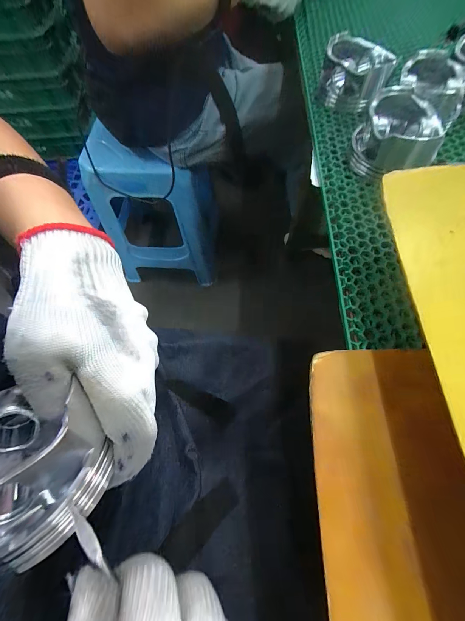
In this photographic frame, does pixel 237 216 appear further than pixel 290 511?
Yes

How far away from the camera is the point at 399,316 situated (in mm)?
221

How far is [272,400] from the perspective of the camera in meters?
0.417

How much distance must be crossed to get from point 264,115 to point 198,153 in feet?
0.531

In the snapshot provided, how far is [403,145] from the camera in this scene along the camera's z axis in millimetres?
259

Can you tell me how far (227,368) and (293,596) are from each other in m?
0.280

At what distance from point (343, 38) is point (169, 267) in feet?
2.333

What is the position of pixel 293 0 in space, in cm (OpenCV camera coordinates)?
(9.9, -50.6, 44.1)

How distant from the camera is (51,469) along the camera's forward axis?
0.398ft

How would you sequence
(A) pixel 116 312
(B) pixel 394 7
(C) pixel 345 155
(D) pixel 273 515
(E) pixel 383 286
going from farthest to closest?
(B) pixel 394 7, (D) pixel 273 515, (C) pixel 345 155, (E) pixel 383 286, (A) pixel 116 312

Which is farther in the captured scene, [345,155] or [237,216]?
[237,216]

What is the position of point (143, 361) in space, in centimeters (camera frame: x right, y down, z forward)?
(-5.1, 2.9, 15.3)

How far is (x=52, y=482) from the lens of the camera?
0.121m

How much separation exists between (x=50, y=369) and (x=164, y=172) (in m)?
0.629

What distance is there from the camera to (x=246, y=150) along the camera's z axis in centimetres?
66.2

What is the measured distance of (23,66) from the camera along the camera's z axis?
0.839m

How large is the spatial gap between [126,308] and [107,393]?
5.2cm

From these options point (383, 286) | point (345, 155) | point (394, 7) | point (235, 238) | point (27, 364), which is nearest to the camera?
point (27, 364)

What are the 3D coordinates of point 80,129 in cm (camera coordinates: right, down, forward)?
(-53.0, -63.2, 94.1)

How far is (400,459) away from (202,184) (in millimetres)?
765

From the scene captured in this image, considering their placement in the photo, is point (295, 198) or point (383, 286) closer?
point (383, 286)

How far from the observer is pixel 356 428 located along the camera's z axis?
19.0 cm

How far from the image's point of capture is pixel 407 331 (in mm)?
216
